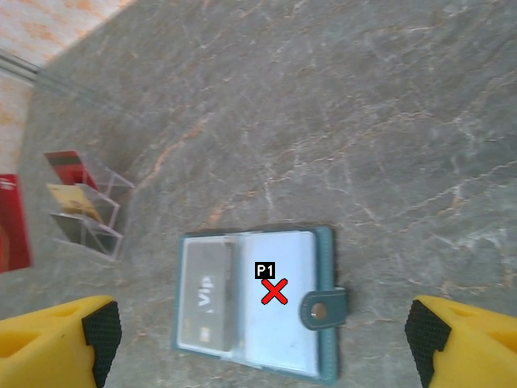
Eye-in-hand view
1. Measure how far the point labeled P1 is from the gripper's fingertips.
147 mm
